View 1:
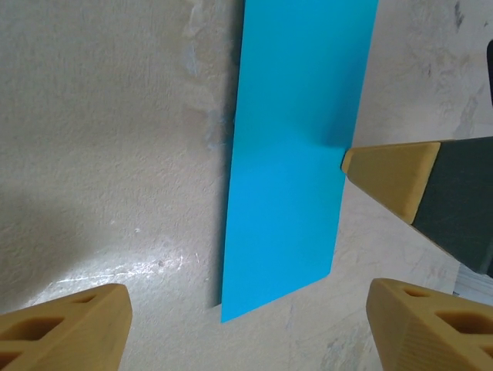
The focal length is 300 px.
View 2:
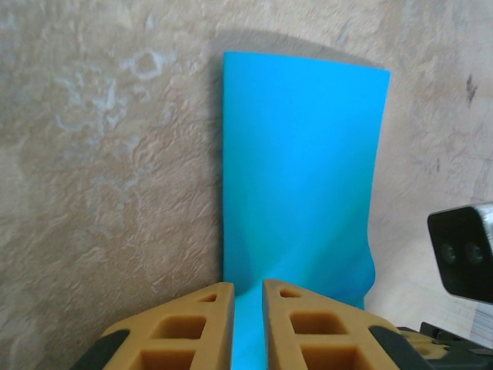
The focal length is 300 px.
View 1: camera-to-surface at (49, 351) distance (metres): 0.059
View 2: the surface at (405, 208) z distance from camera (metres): 0.192
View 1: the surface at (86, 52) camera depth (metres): 0.092
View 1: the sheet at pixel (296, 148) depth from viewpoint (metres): 0.167
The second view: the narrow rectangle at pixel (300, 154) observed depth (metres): 0.105
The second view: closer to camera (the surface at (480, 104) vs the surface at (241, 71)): surface at (241, 71)
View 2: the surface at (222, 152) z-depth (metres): 0.085
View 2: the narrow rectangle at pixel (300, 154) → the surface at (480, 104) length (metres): 0.257
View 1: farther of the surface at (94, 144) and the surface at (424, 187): surface at (424, 187)
